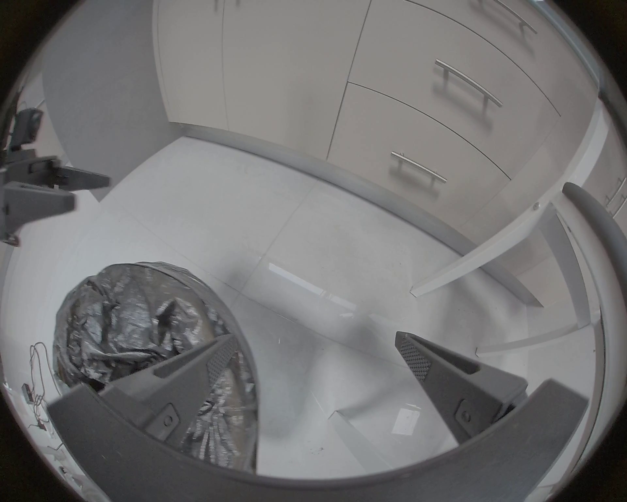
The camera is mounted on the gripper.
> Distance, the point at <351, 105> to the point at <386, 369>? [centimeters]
61.2 cm
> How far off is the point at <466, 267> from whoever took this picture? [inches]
10.5 in
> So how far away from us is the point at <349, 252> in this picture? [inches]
18.0 in
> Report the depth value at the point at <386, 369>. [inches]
12.6 in
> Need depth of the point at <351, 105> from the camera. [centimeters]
31.2 cm
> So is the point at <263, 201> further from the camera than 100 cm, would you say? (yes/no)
no
